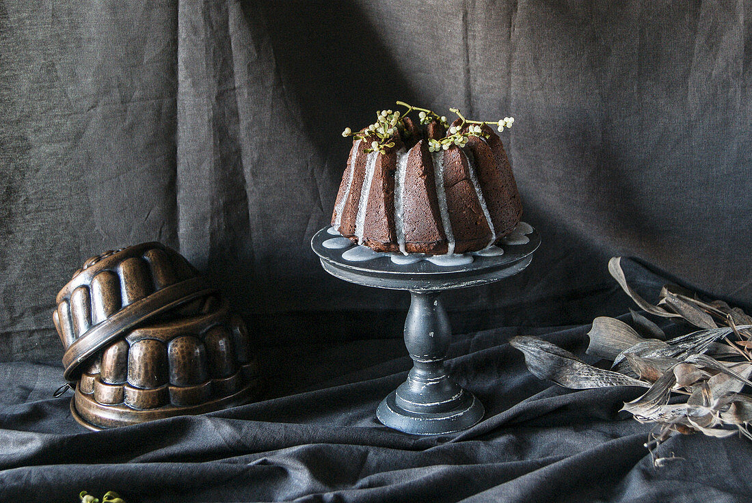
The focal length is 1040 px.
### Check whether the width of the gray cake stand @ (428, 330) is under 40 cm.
yes

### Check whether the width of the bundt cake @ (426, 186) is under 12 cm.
no

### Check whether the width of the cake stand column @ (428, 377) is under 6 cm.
no

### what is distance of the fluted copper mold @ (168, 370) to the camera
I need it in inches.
47.6 in

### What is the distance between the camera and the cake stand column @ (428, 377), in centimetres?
124.8 cm

